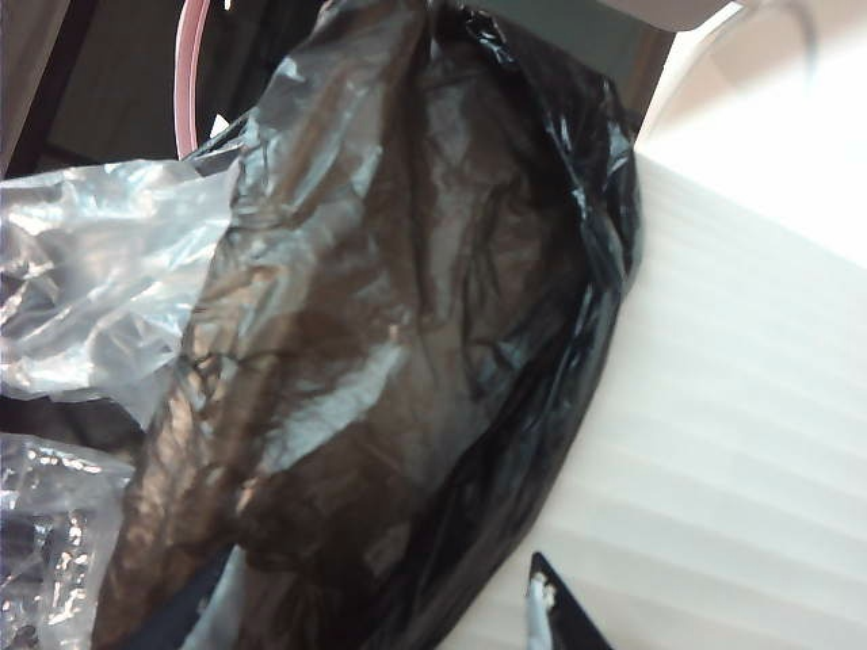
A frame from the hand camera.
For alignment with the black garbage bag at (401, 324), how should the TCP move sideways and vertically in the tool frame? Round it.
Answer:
Right by 0 cm; up by 3 cm.
